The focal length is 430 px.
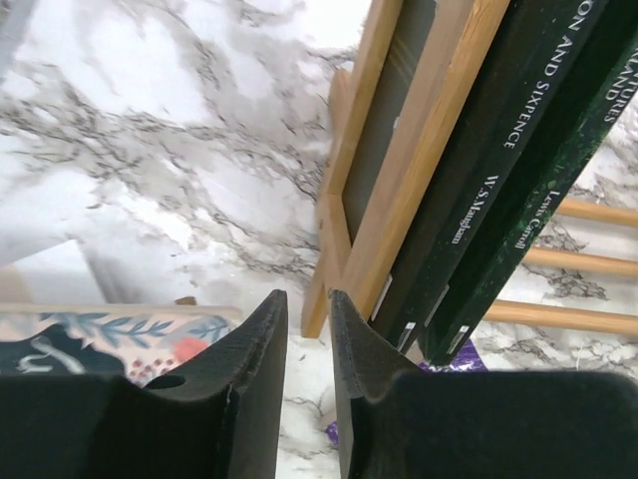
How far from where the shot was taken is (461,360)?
13.04 inches

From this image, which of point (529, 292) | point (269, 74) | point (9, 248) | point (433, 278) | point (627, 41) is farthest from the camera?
point (529, 292)

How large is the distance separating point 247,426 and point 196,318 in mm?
146

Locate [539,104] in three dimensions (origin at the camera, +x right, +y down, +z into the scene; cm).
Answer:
(6.9, -4.2, 13.3)

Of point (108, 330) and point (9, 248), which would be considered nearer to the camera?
point (108, 330)

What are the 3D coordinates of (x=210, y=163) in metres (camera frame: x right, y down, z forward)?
(-0.085, -0.060, 0.341)

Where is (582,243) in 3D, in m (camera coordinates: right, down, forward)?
(0.256, 0.004, 0.410)

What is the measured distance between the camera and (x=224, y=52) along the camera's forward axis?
0.35 metres

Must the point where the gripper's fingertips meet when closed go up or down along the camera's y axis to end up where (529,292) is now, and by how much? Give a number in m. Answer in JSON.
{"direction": "down", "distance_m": 0.029}

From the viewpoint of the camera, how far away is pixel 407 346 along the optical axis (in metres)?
0.21

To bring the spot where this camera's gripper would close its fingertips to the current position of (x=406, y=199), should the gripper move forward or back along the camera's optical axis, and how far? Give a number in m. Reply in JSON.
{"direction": "forward", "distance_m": 0.025}

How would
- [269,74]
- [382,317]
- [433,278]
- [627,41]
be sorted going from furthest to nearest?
[269,74] > [382,317] > [433,278] > [627,41]

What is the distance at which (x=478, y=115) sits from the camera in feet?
0.48

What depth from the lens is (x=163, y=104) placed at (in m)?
0.34

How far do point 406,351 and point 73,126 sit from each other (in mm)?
286

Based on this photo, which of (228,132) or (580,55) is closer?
(580,55)

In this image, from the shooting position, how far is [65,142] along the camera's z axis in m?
0.32

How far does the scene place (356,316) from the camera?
115mm

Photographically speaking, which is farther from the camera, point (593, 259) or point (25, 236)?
point (593, 259)

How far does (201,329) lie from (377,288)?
0.281ft

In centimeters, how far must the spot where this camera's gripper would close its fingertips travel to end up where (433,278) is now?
6.0

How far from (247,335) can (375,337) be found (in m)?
0.03

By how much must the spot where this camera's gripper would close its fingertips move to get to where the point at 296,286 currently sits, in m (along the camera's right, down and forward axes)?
(-0.014, 0.017, 0.197)

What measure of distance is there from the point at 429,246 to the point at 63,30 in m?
0.32

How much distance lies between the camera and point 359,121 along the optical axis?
0.864 feet

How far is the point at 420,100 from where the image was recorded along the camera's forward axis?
0.16 metres

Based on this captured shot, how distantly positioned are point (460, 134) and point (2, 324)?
205 mm
